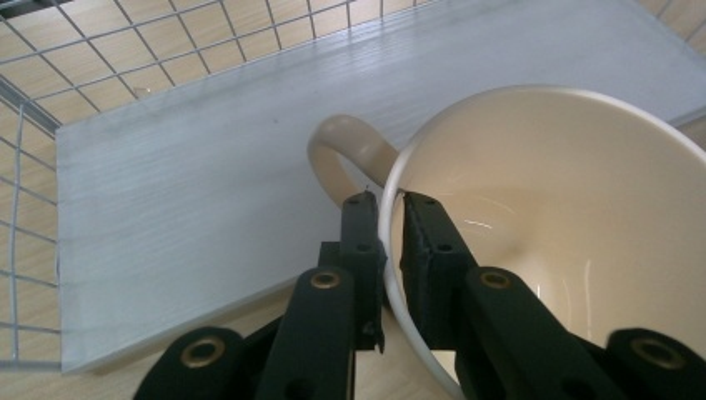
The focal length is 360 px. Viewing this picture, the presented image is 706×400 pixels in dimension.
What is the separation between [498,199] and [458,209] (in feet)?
0.062

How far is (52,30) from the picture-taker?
11.57 inches

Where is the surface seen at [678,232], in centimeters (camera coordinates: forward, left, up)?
(11.4, -10.4, -1.0)

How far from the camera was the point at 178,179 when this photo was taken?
20.9cm

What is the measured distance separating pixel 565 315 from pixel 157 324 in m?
0.192

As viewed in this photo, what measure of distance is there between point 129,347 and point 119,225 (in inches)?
2.62

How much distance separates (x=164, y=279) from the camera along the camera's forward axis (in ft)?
0.601

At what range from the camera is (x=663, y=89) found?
0.218m

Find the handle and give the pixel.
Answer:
(342, 147)

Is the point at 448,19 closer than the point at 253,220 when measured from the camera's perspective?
No

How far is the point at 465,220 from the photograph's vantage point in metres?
0.177

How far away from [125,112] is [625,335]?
27.3 centimetres

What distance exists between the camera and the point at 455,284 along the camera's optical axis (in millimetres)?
78

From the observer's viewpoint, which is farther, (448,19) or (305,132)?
(448,19)

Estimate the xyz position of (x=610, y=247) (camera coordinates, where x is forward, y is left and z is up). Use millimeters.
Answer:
(145, -104, -19)

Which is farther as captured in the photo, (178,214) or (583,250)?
(178,214)

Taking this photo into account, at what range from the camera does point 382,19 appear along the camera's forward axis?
261 millimetres

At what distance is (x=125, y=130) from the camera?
22.8 centimetres
